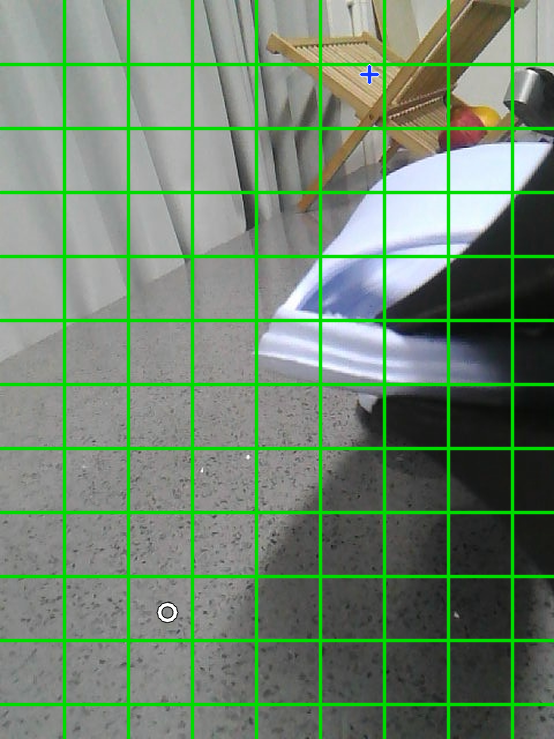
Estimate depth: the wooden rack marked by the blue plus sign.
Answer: Maybe 104.8 centimeters.
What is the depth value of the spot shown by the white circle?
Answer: It's roughly 23.8 centimeters from the lens.
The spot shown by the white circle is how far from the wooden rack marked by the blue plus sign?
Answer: Estimated: 106.1 centimeters.
